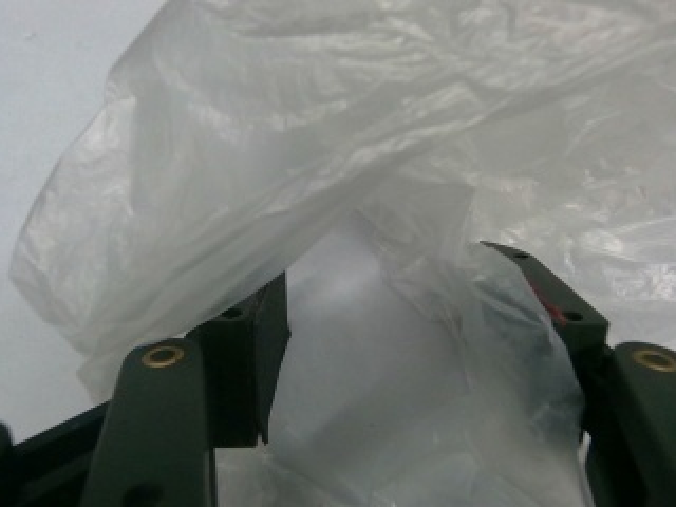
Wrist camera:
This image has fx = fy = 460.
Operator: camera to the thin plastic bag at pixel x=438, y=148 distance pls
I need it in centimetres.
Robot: 12.9 cm
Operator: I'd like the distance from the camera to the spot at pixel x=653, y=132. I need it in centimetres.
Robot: 13.8 cm
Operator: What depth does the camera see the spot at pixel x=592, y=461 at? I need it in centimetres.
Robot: 7.0 cm
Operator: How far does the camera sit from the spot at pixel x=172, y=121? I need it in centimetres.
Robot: 12.1 cm
